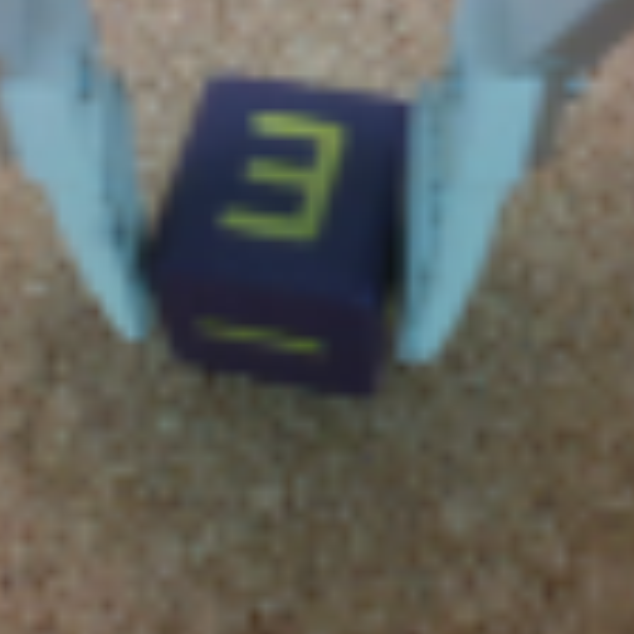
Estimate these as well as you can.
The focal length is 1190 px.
Prompt: Check: the purple cube located at (266, 243) nearer than 3 in to camera? (yes/no)
Response: No.

Prompt: What's the depth of the surface at (209, 413) in this frame? Reply in plain English.
Response: I'd say 7.6 in.

Prompt: What's the z-distance of the surface at (186, 311) from the camera? Reply in plain English.
Response: Its depth is about 7.1 in.

